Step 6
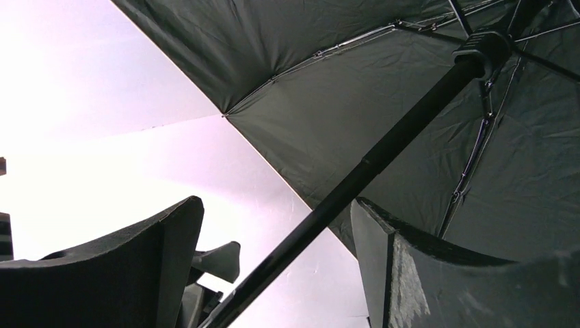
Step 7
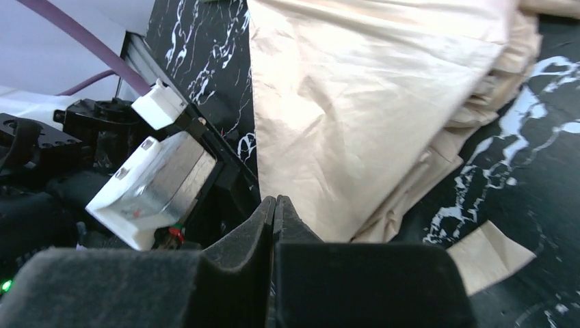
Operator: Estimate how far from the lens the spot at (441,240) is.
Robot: 20.5 cm
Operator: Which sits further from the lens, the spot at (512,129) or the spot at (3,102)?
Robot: the spot at (3,102)
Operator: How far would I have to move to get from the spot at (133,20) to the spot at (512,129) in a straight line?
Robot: 65.2 cm
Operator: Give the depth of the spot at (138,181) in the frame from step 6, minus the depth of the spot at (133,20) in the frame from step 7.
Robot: 32.9 cm
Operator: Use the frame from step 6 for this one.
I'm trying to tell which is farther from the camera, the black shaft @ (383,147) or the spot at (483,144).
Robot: the spot at (483,144)
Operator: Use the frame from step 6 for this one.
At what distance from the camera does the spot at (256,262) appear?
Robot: 88.4 cm
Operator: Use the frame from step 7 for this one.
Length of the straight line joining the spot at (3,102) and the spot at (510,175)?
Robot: 43.7 cm
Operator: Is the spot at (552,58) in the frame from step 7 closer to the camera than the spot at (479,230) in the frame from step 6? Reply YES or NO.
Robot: YES
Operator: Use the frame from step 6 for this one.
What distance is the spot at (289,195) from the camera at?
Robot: 94.6 cm
